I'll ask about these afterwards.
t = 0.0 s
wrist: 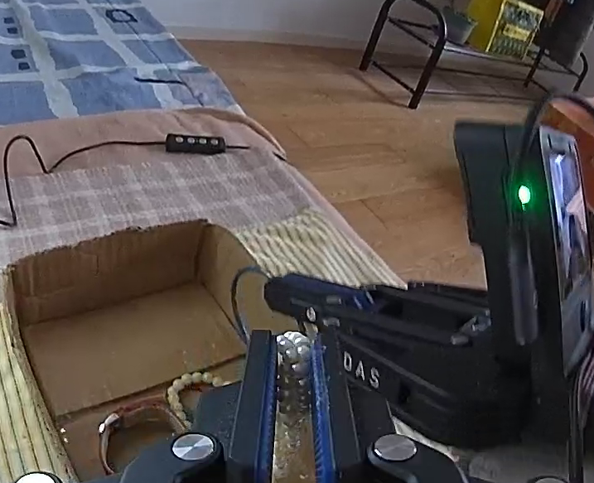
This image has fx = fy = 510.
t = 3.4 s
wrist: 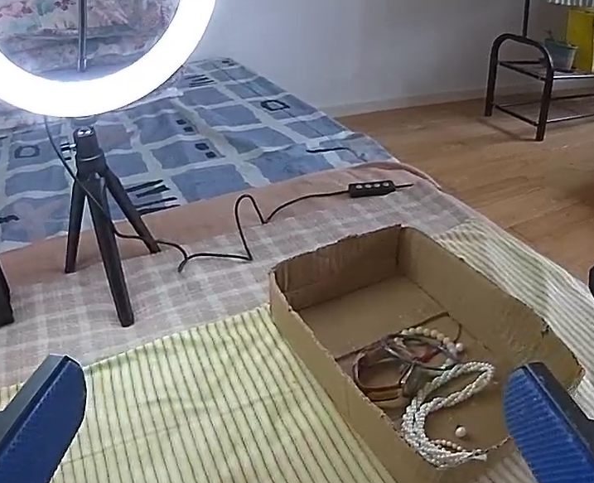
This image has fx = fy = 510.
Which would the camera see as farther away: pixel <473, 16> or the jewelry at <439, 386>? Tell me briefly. I think pixel <473, 16>.
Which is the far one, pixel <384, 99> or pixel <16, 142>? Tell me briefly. Farther: pixel <384, 99>
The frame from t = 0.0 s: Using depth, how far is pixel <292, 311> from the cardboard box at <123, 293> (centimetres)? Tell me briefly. The distance is about 17.6 centimetres.
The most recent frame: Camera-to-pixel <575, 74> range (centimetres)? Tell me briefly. About 185.2 centimetres from the camera.
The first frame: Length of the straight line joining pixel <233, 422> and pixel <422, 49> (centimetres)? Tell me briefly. It comes to 245.2 centimetres.
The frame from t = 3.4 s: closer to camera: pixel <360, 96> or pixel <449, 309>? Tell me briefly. Pixel <449, 309> is nearer the lens.
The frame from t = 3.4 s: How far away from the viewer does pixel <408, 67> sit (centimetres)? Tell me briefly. I'd estimate 205.8 centimetres.
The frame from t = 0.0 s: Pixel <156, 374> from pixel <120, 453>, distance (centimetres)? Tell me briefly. About 6.6 centimetres apart.
